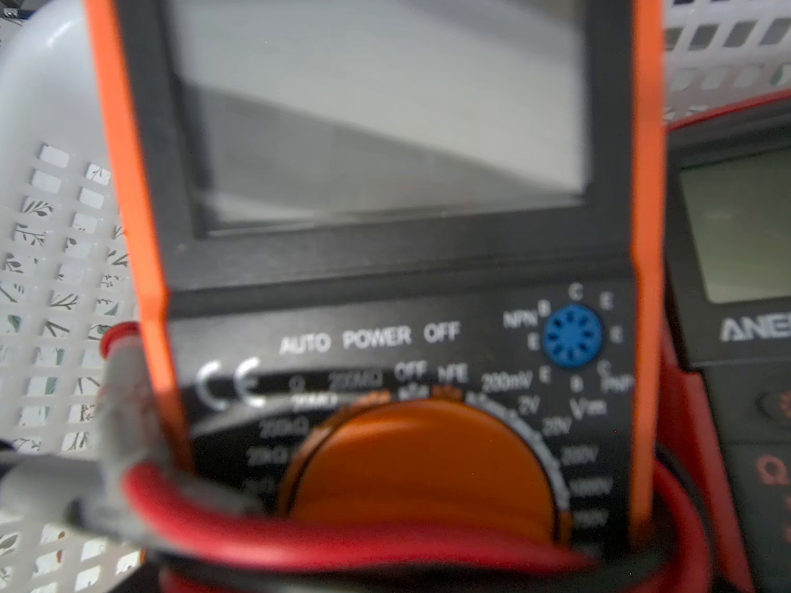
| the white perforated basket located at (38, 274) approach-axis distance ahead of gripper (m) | 0.068 |
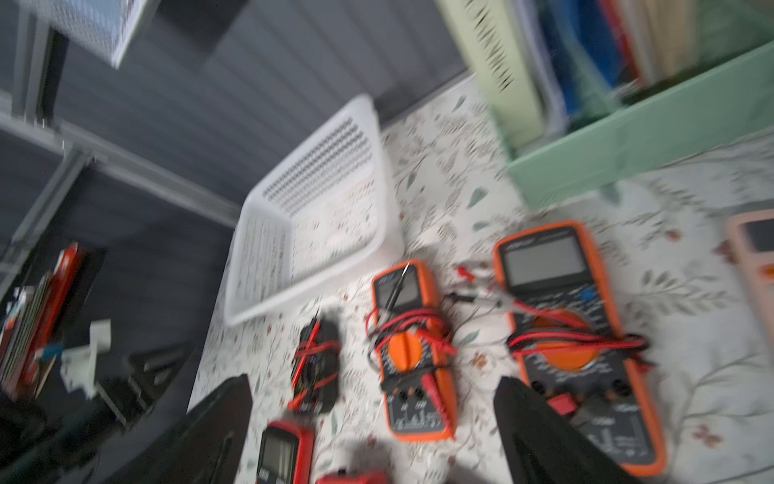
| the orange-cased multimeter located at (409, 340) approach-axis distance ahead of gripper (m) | 0.167 |
